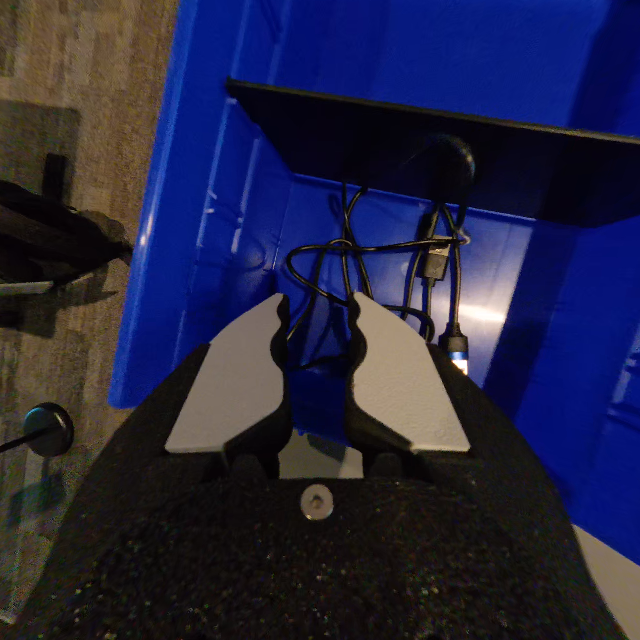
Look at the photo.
Question: Is the blue bin seen at 207,242 out past 0.087 m from the camera?
Answer: Yep

Question: I'm trying to tell which is farther from the camera, the point at 21,500 or the black USB plug seen at 437,258. Reply in plain English.
Answer: Between the point at 21,500 and the black USB plug seen at 437,258, the more distant from the lens is the point at 21,500.

Question: How far into the scene is the black divider seen at 398,138, counting from the camera, in metres? Reply in plain English.
Answer: The range from the camera to the black divider seen at 398,138 is 0.116 m.

Question: Order the point at 117,583 and the blue-tipped plug seen at 456,349 by distance to the camera: which is closest? Reply in plain English.
Answer: In the comparison between the point at 117,583 and the blue-tipped plug seen at 456,349, the closer to the camera is the point at 117,583.

Question: Not the pixel distance, the real one: how far is the black divider seen at 398,138 from the black USB plug seen at 437,258, in metres? Reply in plain English.
Answer: The direct distance between the black divider seen at 398,138 and the black USB plug seen at 437,258 works out to 0.076 m.

Question: Looking at this photo, is the point at 317,9 or the point at 105,378 farther from where the picture was taken? Reply in plain English.
Answer: Of the point at 317,9 and the point at 105,378, the one with the larger depth is the point at 105,378.

